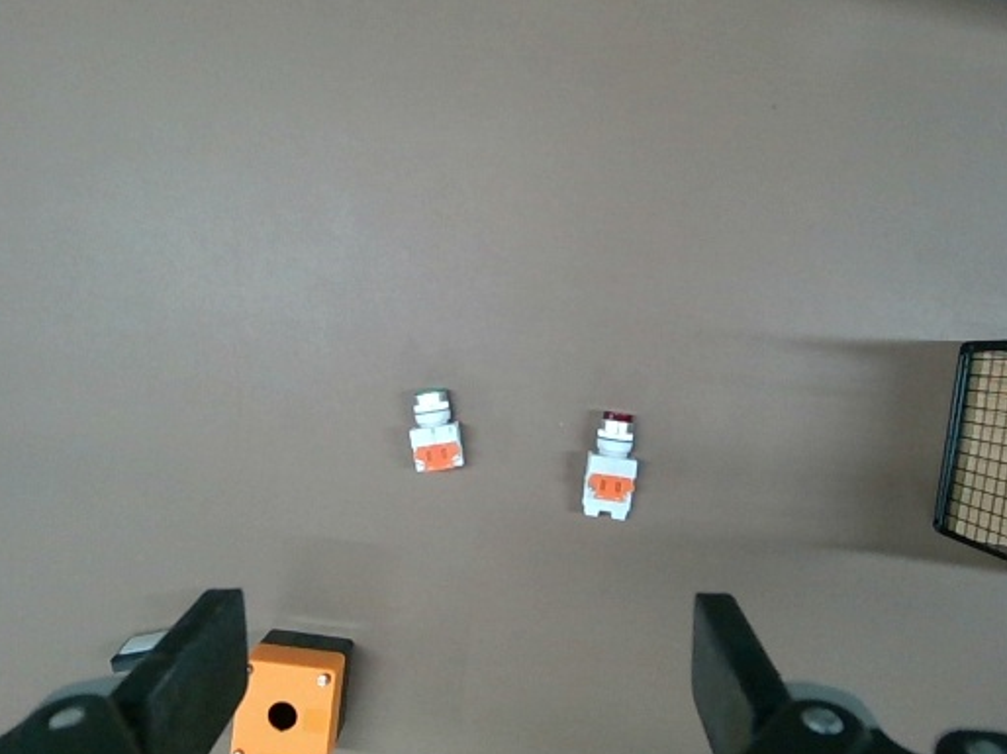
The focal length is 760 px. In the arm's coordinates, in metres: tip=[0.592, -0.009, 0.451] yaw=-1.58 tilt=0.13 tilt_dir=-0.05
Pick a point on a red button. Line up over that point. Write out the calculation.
Red button: pixel (614, 469)
Going straight down, the gripper lands at: (504, 450)
Error right in the picture ≈ 0.085 m
Error up in the picture ≈ -0.012 m
Picture right, in the arm's axes = (cos(yaw), sin(yaw)) = (cos(-1.58), sin(-1.58)) = (-0.009, -1.000)
Picture up, in the arm's axes = (-sin(yaw), cos(yaw)) = (1.000, -0.009)
Move = error right × picture right + error up × picture up = 0.085 × (-0.009, -1.000) + (-0.012) × (1.000, -0.009) = (-0.013, -0.085) m
Goal = tip + move = (0.592, -0.009) + (-0.013, -0.085) = (0.579, -0.094) m
Length of the move = √((-0.013)² + (-0.085)²) = 0.086 m
Lined up before the move (within 0.02 m)? 0.086 ≥ 0.02, so no
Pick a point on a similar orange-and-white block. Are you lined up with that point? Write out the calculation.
Similar orange-and-white block: pixel (435, 435)
Going straight down, the gripper lands at: (504, 450)
Error right in the picture ≈ -0.052 m
Error up in the picture ≈ 0.015 m
Picture right, in the arm's axes = (cos(yaw), sin(yaw)) = (cos(-1.58), sin(-1.58)) = (-0.009, -1.000)
Picture up, in the arm's axes = (-sin(yaw), cos(yaw)) = (1.000, -0.009)
Move = error right × picture right + error up × picture up = -0.052 × (-0.009, -1.000) + 0.015 × (1.000, -0.009) = (0.015, 0.052) m
Goal = tip + move = (0.592, -0.009) + (0.015, 0.052) = (0.607, 0.043) m
Length of the move = √(0.015² + 0.052²) = 0.054 m
Lined up (within 0.02 m)? 0.054 ≥ 0.02, so no
